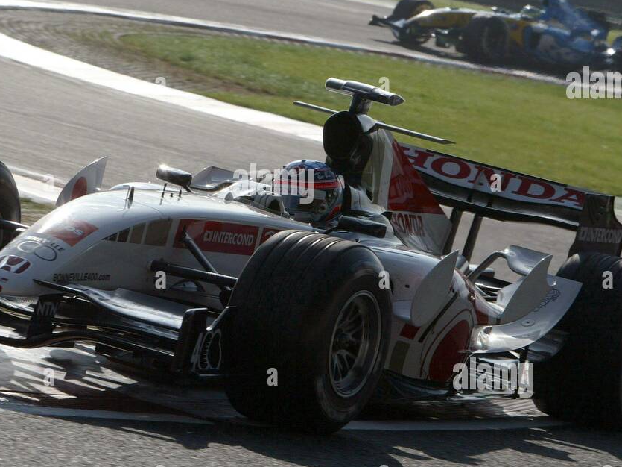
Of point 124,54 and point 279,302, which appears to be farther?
point 124,54

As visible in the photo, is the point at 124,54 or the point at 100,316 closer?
the point at 100,316

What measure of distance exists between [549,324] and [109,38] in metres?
12.9

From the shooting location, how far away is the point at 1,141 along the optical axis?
12.0 metres

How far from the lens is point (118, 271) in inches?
244

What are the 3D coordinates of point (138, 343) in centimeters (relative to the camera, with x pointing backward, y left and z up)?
(-573, 75, -48)

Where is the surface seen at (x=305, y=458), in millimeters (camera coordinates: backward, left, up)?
(-5516, 25, -930)

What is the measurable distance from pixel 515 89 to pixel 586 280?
51.9 feet

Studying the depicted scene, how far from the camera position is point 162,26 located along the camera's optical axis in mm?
21141

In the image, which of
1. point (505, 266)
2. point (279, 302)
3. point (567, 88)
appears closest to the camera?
point (279, 302)

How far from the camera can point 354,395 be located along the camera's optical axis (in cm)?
600

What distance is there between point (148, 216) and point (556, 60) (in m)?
20.4

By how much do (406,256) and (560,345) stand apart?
108 cm

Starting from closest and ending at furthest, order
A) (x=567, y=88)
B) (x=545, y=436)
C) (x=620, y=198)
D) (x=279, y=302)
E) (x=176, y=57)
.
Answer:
(x=279, y=302), (x=545, y=436), (x=620, y=198), (x=176, y=57), (x=567, y=88)

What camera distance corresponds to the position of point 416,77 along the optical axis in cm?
2172

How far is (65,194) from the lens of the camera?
280 inches

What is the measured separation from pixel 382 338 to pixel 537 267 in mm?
1653

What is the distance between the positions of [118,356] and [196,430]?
0.51 m

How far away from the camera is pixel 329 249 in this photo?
229 inches

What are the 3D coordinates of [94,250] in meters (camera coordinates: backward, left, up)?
(-6.08, 1.00, -0.08)

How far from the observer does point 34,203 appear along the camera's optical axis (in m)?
9.80

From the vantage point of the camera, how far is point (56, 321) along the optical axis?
5800mm

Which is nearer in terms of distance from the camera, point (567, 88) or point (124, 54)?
point (124, 54)
